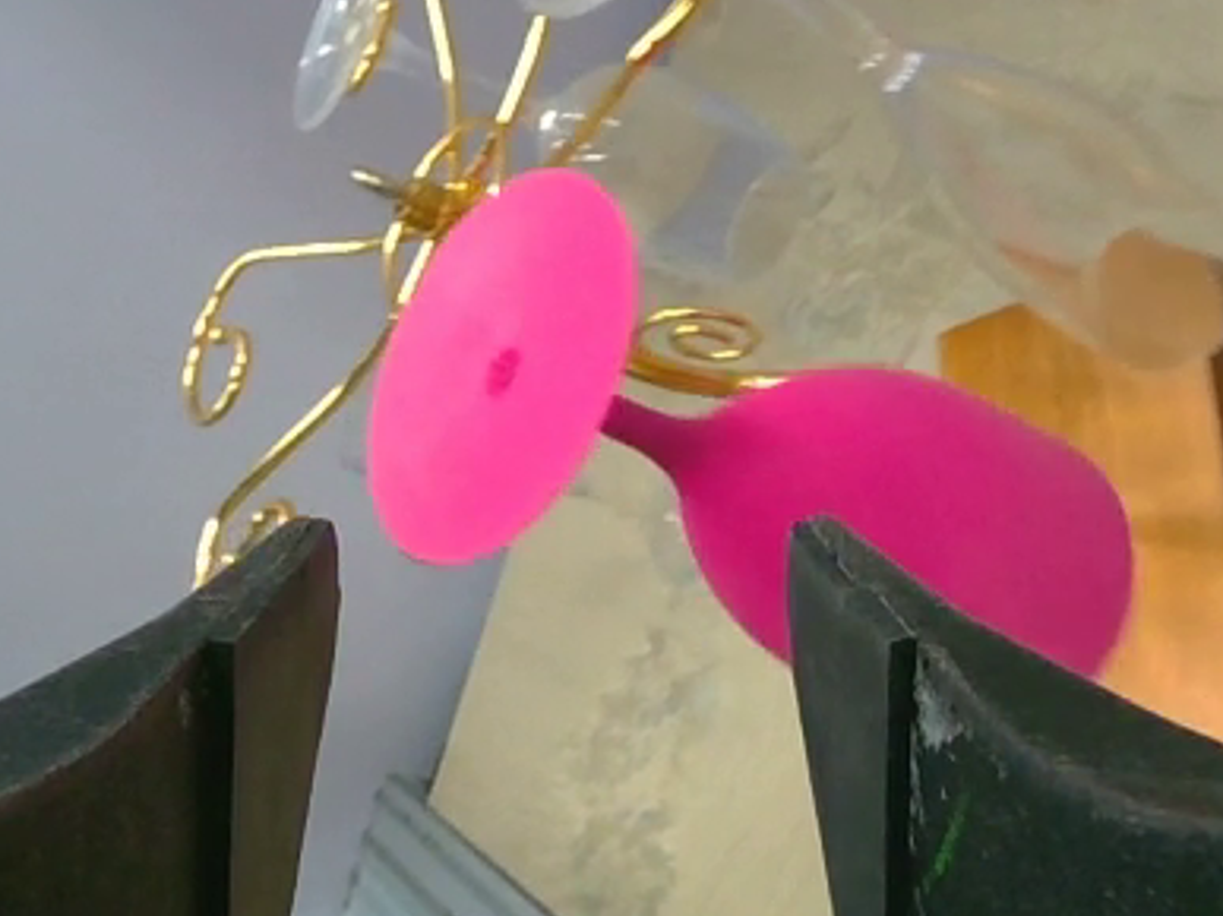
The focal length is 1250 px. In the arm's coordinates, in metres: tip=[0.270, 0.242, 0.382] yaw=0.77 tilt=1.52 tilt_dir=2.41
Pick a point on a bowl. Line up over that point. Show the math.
Bowl: at (914, 506)
Going straight down, the gripper lands: right of the image
Error right in the image ≈ -0.028 m
Error up in the image ≈ 0.055 m
Image right, in the arm's axes = (cos(yaw), sin(yaw)) = (cos(0.77), sin(0.77)) = (0.718, 0.696)
Image up, in the arm's axes = (-sin(yaw), cos(yaw)) = (-0.696, 0.718)
Move = error right · image right + error up · image up = -0.028 · (0.718, 0.696) + 0.055 · (-0.696, 0.718) = (-0.058, 0.020) m
Goal = tip + move = (0.270, 0.242) + (-0.058, 0.020) = (0.212, 0.262) m
Length of the move = √((-0.058)² + 0.020²) = 0.061 m
Lined up before moving (within 0.02 m)? 0.061 ≥ 0.02, so no
